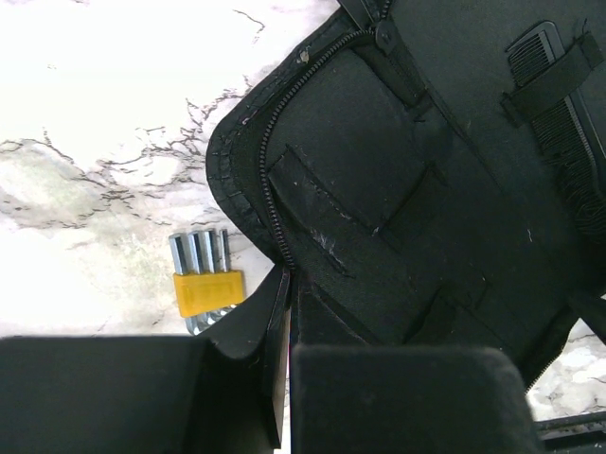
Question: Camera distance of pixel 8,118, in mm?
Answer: 162 mm

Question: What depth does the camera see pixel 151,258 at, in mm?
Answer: 187 mm

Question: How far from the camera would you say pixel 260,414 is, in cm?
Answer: 6.5 cm

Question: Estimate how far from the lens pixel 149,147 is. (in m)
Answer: 0.172 m

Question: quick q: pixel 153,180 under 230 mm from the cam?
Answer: Yes

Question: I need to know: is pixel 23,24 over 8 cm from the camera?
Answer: Yes

